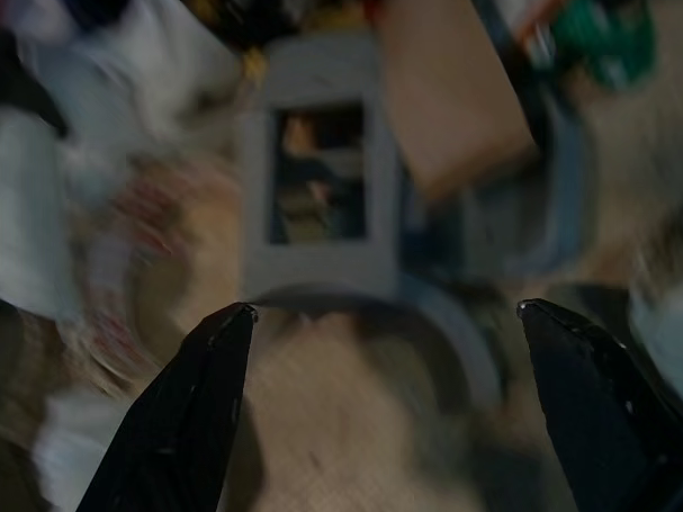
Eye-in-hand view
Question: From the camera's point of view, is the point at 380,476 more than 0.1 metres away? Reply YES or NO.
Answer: YES

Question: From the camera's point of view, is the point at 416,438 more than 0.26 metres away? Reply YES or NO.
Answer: NO

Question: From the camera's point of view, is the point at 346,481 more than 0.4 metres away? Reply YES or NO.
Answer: NO

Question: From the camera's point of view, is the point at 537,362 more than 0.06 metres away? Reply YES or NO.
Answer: YES

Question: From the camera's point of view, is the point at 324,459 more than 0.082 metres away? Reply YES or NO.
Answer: YES

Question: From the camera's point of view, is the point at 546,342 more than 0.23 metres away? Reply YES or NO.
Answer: NO

